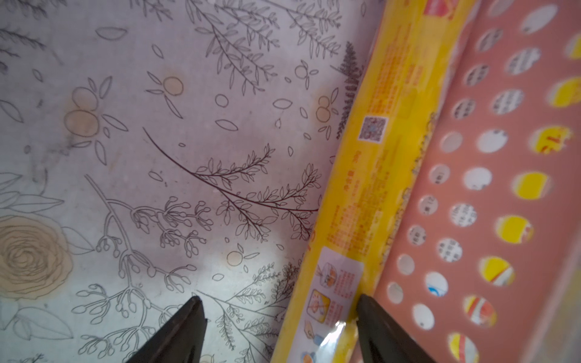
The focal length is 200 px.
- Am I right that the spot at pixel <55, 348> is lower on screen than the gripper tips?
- yes
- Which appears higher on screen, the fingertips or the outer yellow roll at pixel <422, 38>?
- the outer yellow roll at pixel <422, 38>
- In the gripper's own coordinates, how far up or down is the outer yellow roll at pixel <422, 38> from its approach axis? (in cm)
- up by 10.1 centimeters
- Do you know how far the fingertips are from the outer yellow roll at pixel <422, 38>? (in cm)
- 12.0 centimeters
